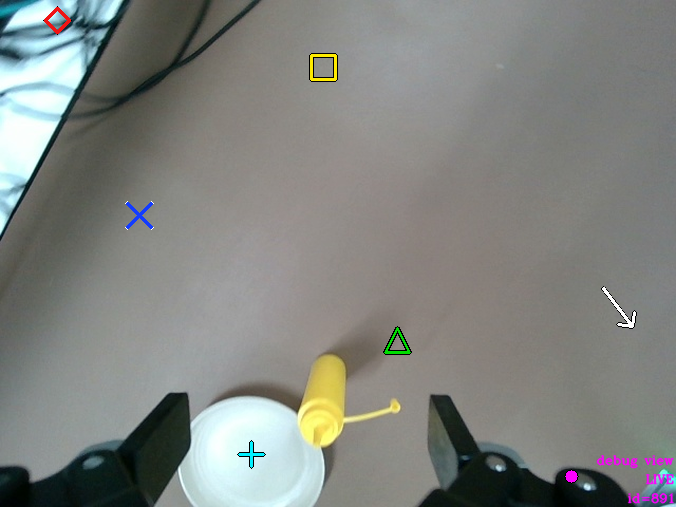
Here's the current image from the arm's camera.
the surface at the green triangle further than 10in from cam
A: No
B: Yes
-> B
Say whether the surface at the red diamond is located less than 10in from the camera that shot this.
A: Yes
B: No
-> B
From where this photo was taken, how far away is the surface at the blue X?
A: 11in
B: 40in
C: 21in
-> C
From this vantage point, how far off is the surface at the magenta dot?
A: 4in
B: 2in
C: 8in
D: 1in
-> A
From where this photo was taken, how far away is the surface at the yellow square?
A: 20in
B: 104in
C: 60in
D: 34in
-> A
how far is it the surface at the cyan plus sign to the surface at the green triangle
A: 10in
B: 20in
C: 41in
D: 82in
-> A
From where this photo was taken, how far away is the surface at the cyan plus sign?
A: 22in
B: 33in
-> A
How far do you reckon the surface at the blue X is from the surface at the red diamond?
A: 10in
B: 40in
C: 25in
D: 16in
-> A
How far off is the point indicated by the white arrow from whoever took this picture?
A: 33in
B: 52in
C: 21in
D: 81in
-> C
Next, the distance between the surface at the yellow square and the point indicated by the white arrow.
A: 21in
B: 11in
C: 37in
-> A
